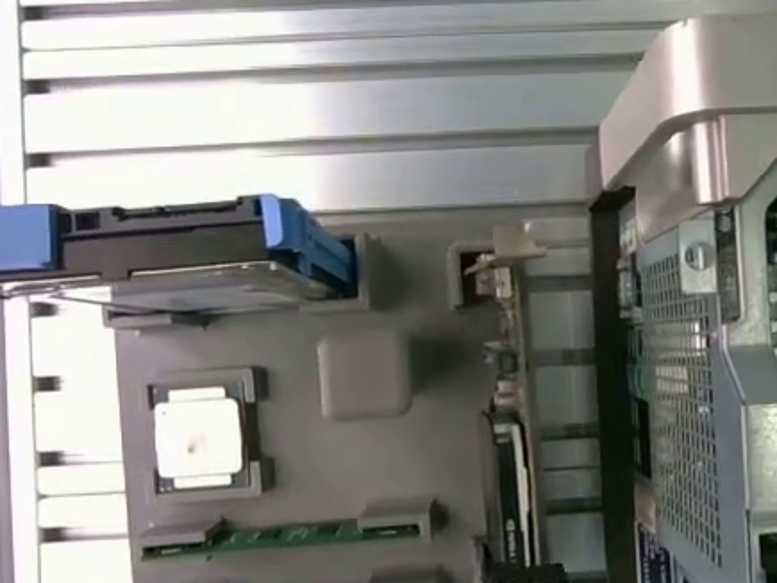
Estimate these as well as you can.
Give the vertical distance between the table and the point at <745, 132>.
0.159 m
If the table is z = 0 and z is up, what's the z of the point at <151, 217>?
0.150 m
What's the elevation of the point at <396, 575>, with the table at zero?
0.000 m
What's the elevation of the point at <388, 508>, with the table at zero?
0.000 m
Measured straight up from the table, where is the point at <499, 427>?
0.065 m
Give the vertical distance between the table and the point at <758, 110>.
0.161 m
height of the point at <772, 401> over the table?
0.158 m
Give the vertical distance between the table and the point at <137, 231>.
0.150 m
